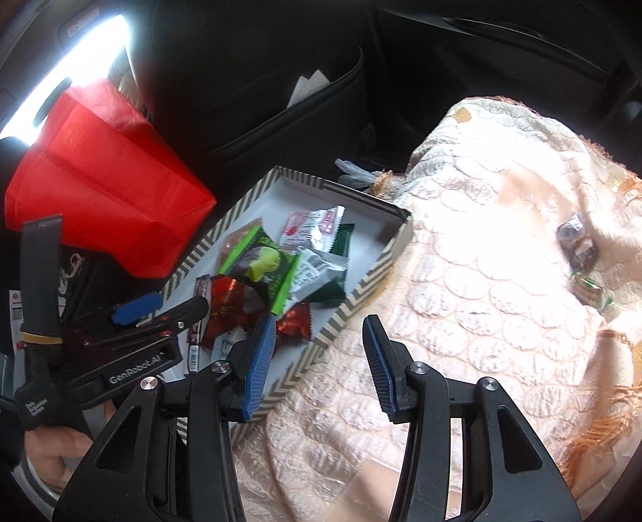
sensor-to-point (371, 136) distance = 62.4 cm
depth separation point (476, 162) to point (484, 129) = 5.6 cm
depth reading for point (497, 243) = 20.9 cm
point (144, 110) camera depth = 26.0 cm
